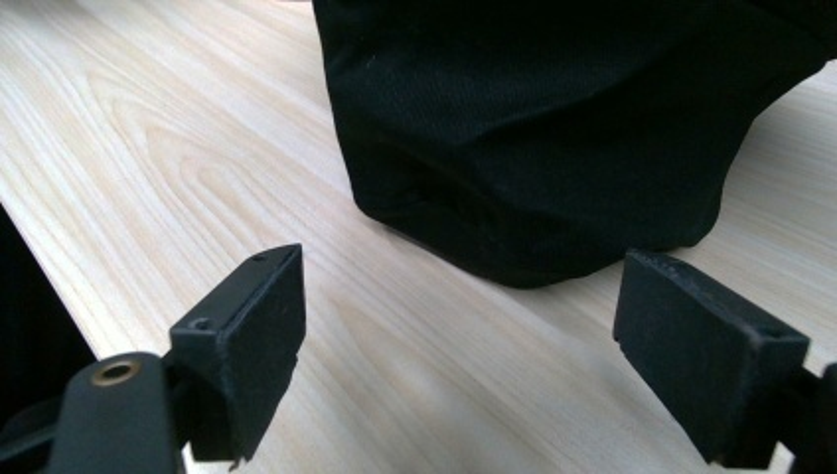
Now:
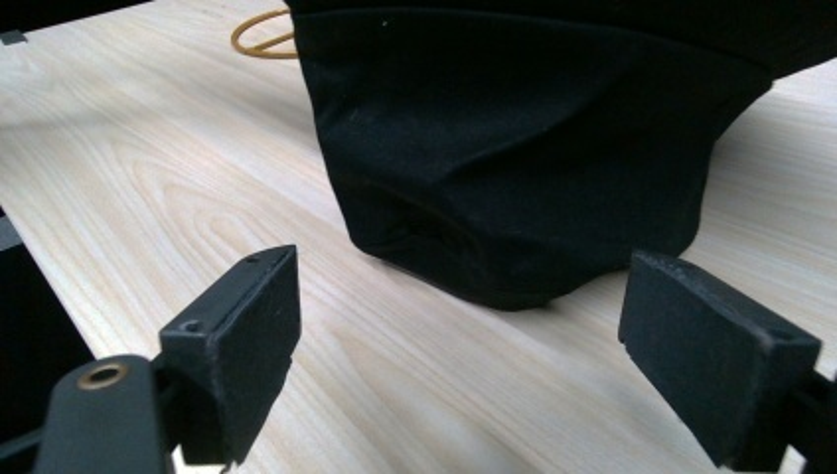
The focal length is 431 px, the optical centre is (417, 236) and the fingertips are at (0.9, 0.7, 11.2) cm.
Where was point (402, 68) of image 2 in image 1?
[433, 11]
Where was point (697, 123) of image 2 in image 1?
[743, 105]
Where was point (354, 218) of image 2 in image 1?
[360, 178]
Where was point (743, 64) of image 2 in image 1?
[807, 38]
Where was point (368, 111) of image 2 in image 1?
[387, 59]
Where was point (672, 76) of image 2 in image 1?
[733, 48]
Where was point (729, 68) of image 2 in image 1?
[792, 42]
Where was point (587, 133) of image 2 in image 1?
[631, 105]
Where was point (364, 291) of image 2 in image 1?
[364, 257]
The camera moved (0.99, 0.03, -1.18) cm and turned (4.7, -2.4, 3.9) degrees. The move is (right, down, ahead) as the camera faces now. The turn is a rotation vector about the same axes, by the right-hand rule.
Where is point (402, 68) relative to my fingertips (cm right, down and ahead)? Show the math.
Same point in image 1: (433, 11)
Lens distortion: small
Without the rotation = (433, 11) rotated by (-4.7, 2.4, -3.9) degrees = (437, 53)
Disparity in x = 437 − 402 = 35 px
Pixels from centre = 437 − 417 = 20 px
Depth = (focal length × move right − pixels from centre × move ahead) ÷ disparity = (431 × 0.99 − 20 × (-1.18)) ÷ 35 = (426.69 − (-23.6)) ÷ 35 = 450.29 ÷ 35 = 12.9 cm
Right of the camera = (x − centre x) × depth ÷ focal length = (402 − 417) × 12.9 ÷ 431 = -0.4 cm
Down from the camera = (y − centre y) × depth ÷ focal length = (68 − 236) × 12.9 ÷ 431 = -5.0 cm
From the fingertips = (right, down, depth) − fingertips = (-0.4, -5.0, 12.9) − (0.9, 0.7, 11.2) = (-1.3, -5.7, 1.7) cm
If I closed now, would that point be between the fingertips? no
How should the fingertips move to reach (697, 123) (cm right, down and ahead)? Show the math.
Same point in image 1: (743, 105)
Lens distortion: small
Without the rotation = (743, 105) rotated by (-4.7, 2.4, -3.9) degrees = (755, 117)
Disparity in x = 755 − 697 = 58 px
Pixels from centre = 755 − 417 = 338 px
Depth = (focal length × move right − pixels from centre × move ahead) ÷ disparity = (431 × 0.99 − 338 × (-1.18)) ÷ 58 = (426.69 − (-398.84)) ÷ 58 = 825.53 ÷ 58 = 14.2 cm
Right of the camera = (x − centre x) × depth ÷ focal length = (697 − 417) × 14.2 ÷ 431 = 9.2 cm
Down from the camera = (y − centre y) × depth ÷ focal length = (123 − 236) × 14.2 ÷ 431 = -3.7 cm
From the fingertips = (right, down, depth) − fingertips = (9.2, -3.7, 14.2) − (0.9, 0.7, 11.2) = (8.3, -4.4, 3.0) cm
If I closed now, would that point be between the fingertips? no
